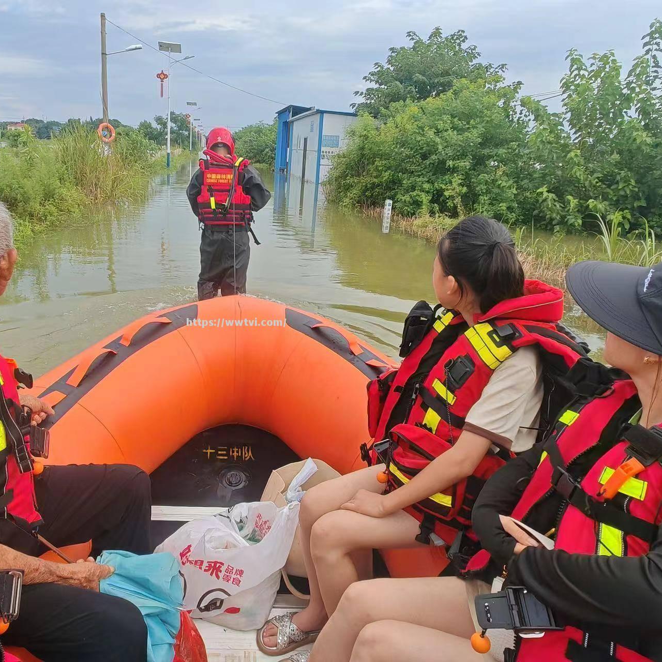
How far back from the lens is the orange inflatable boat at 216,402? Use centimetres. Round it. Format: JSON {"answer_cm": 236}
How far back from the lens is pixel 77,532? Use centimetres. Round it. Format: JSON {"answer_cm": 164}
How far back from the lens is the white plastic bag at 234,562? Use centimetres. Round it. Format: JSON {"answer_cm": 163}
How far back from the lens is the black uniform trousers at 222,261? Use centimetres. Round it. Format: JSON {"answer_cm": 416}
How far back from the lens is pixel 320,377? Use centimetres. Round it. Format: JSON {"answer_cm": 220}
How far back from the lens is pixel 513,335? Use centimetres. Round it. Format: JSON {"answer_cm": 140}
